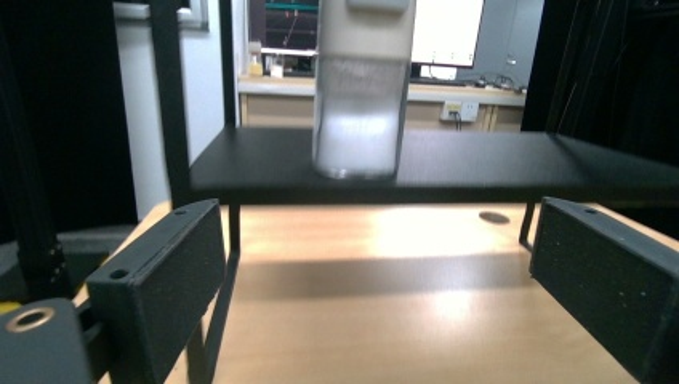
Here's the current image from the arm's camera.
Query: How far off is point column 184, row 146 from whoever took this picture (cm)? Roughly is fine. Format: JSON
Result: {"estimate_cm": 17}
Query: Of point column 112, row 36 and point column 428, row 268, which one is farther from the camera? Format: JSON
Result: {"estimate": "point column 112, row 36"}
Query: distance camera point column 614, row 100
[cm] Roughly is fine. Format: JSON
Result: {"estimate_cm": 141}
Query: How far back from the lens is point column 183, row 160 (cm)? Roughly is fine. Format: JSON
Result: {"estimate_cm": 17}
Query: What depth would a depth sensor at the camera report for point column 429, row 229 (cm)? Roughly is fine. Format: JSON
Result: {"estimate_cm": 50}
